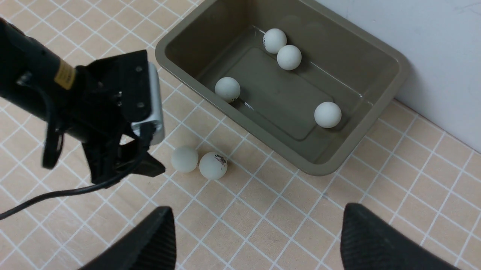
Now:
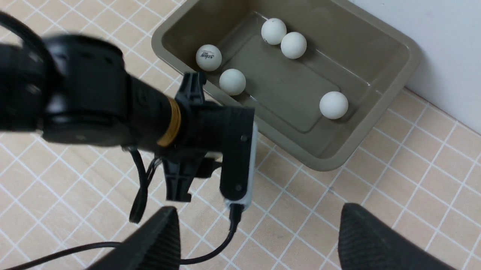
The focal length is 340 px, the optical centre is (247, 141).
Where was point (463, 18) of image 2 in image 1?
[448, 34]
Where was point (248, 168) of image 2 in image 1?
moved
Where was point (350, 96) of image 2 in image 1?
[343, 106]
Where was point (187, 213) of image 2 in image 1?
[186, 217]
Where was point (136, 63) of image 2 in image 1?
hidden
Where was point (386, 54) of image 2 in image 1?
[377, 67]
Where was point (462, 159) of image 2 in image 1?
[449, 167]
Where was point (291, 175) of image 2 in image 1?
[286, 181]
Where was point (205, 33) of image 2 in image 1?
[206, 45]
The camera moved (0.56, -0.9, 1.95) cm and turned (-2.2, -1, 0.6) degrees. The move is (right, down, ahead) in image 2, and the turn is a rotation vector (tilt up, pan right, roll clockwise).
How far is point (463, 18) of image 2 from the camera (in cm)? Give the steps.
Same point in image 1: (448, 34)
Lens distortion: small
Corrected for the turn = (448, 34) rotated by (2.2, 1, -0.6) degrees = (458, 16)
Parallax in x = 458 − 463 = -5 px, too small to triangulate
Depth by eye ≈ 39.5 cm
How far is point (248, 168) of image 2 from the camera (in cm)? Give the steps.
Same point in image 1: it moved, so can't triangulate
Depth by eye ≈ 29.5 cm
